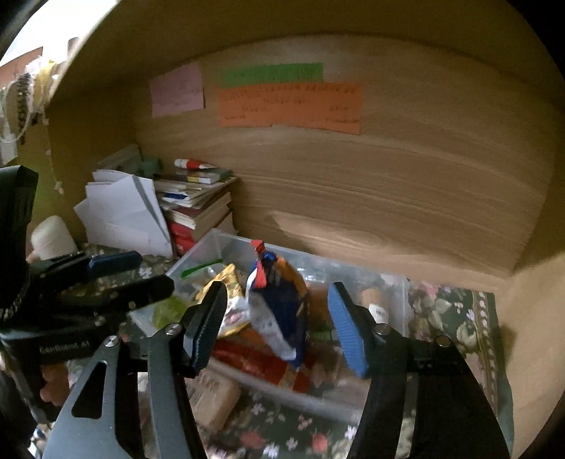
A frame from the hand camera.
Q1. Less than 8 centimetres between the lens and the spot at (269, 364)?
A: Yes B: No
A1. B

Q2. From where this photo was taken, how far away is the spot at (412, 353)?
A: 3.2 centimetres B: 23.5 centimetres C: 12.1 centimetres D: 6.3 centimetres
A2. D

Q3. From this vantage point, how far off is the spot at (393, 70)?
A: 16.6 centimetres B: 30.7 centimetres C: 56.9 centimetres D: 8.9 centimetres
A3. A

